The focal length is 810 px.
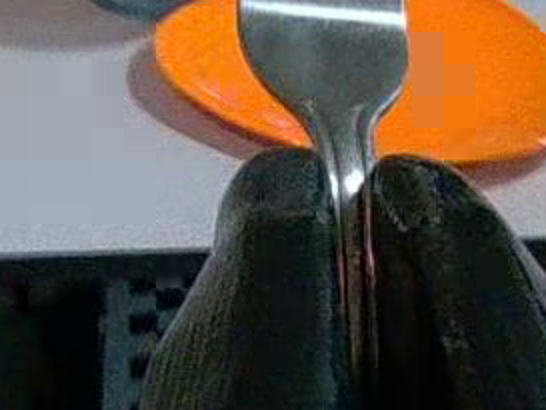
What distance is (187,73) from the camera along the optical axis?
0.394m

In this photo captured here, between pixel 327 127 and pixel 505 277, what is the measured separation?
4.7 cm

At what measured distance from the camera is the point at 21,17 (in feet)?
1.513

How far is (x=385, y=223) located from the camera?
0.272 feet

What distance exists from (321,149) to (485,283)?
4.5 centimetres

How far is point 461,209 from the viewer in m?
0.078

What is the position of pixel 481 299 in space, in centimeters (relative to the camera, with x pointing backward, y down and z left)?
(-6.6, 0.8, -1.7)

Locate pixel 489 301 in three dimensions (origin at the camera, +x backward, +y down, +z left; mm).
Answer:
(-65, 8, -17)

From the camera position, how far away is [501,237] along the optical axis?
0.243ft

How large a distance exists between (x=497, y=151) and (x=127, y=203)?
0.533 ft

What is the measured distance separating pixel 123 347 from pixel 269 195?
0.824 metres

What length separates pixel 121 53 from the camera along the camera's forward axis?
1.413ft

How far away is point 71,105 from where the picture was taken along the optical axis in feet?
1.276

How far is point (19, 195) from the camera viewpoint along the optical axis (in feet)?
1.098

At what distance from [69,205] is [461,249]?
278 millimetres

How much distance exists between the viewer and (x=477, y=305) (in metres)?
0.065

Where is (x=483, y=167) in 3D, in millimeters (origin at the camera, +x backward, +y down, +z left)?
(-356, -17, -93)
